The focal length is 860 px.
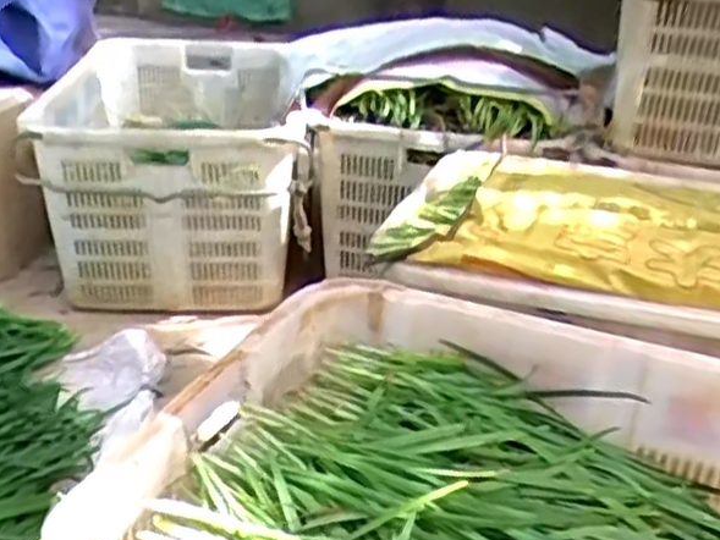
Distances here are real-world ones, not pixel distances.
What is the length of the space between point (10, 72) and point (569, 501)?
131.9cm

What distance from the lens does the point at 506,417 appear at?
2.652 feet

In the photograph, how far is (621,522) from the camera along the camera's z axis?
2.340 feet

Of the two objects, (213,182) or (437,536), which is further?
(213,182)

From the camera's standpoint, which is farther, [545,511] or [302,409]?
[302,409]

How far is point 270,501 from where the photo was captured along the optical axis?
647mm

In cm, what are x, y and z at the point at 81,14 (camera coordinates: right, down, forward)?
(-50.6, -46.5, 157.7)

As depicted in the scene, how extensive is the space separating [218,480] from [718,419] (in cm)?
47.1

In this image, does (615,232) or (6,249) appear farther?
(6,249)

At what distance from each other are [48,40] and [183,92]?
0.377m

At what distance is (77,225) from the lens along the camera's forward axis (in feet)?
4.649

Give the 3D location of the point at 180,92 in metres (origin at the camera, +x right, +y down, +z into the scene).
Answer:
(-0.379, -0.375, 1.828)

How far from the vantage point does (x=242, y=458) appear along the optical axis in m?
0.670

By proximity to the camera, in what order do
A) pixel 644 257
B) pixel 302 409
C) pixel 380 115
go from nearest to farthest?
pixel 302 409 → pixel 644 257 → pixel 380 115

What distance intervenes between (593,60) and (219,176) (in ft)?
2.677

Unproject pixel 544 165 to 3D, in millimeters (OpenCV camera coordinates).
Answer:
(270, -153, 1258)

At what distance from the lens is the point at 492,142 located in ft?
4.383

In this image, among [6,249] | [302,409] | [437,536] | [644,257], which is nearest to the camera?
[437,536]

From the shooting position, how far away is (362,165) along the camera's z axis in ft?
4.667

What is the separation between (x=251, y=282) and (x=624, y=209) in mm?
696

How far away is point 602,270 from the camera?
919 mm

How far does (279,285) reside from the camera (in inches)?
59.51

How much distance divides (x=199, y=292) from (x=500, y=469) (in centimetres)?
88.8
